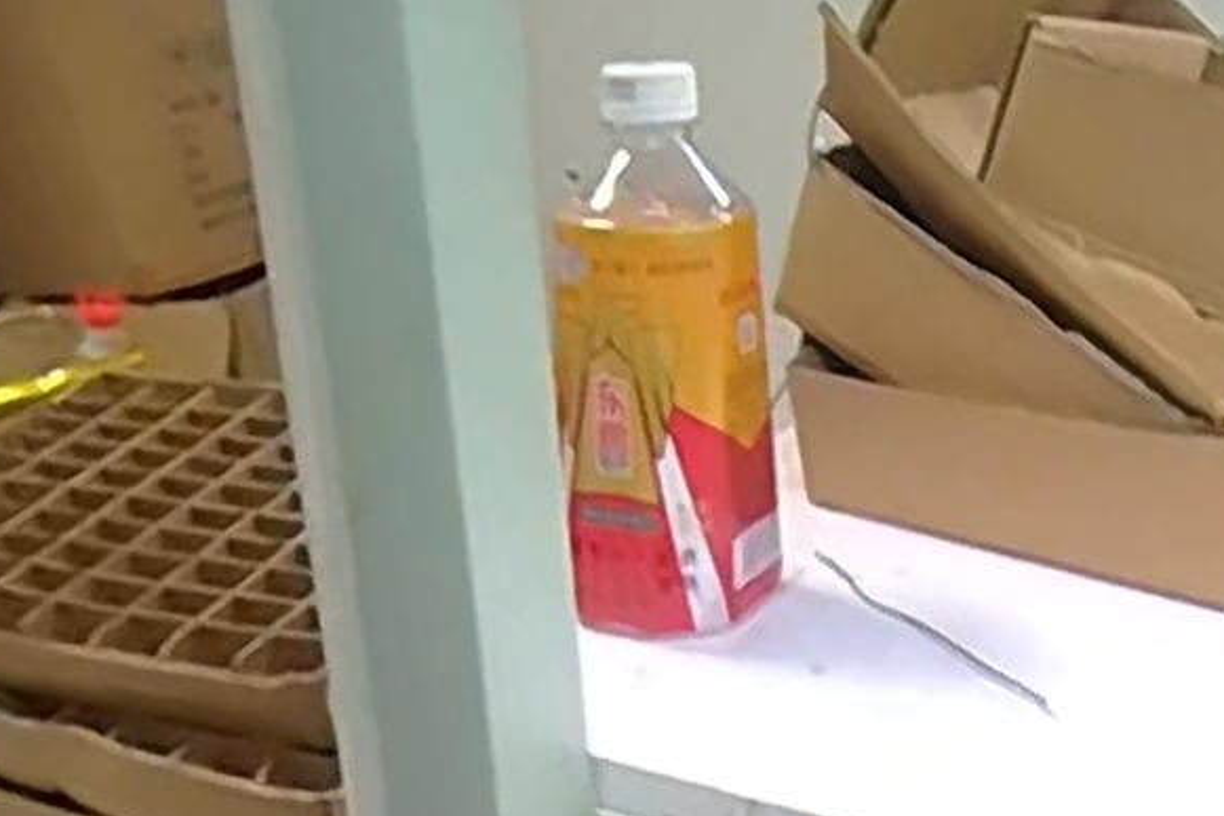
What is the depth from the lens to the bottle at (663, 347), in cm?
52.4
